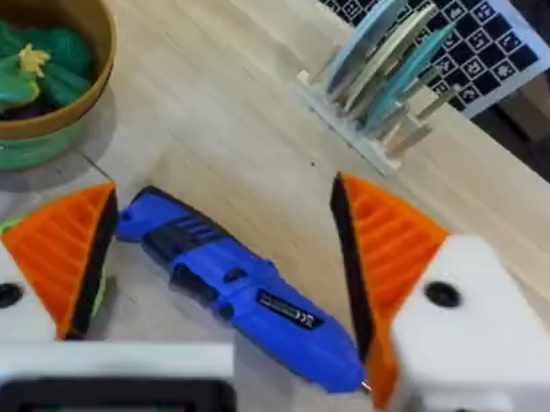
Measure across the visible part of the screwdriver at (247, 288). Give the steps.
True size ~ 5.1 cm
Edge pixels: (224, 320), (268, 261)
Size in pixels = sqrt((268 - 224)**2 + (320 - 261)**2) = 74 px
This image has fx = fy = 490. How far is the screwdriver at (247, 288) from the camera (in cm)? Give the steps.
Depth = focal length * true size / size in pixels = 490 * 5.1 / 74 = 33.8 cm
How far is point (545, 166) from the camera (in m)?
1.861
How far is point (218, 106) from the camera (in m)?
0.439
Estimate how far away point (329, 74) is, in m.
0.419
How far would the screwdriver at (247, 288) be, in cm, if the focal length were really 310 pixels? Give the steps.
Depth = focal length * true size / size in pixels = 310 * 5.1 / 74 = 21.4 cm
